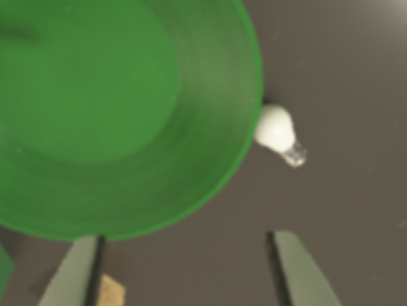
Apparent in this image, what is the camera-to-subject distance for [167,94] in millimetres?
229

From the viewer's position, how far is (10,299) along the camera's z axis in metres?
0.309

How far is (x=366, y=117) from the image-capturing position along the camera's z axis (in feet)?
0.804

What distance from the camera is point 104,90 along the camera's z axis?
226mm

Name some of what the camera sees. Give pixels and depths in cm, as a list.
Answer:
- bulb (280, 134): 22.5 cm
- plate (65, 63): 21.7 cm

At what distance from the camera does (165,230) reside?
0.282 m

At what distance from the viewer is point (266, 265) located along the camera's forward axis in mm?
300

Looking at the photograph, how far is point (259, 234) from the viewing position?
0.939ft
